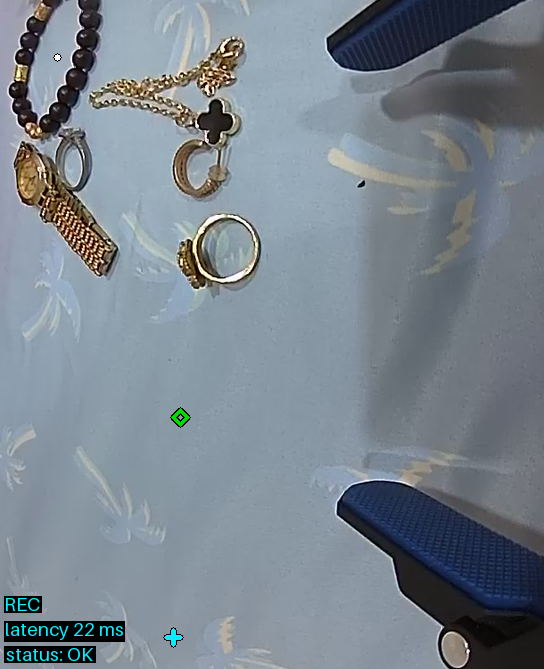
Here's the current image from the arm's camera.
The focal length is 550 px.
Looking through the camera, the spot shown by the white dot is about 19.2 cm away.
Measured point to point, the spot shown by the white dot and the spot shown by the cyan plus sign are 25.0 cm apart.
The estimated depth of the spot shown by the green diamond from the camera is 18.3 cm.
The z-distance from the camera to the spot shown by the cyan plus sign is 20.8 cm.
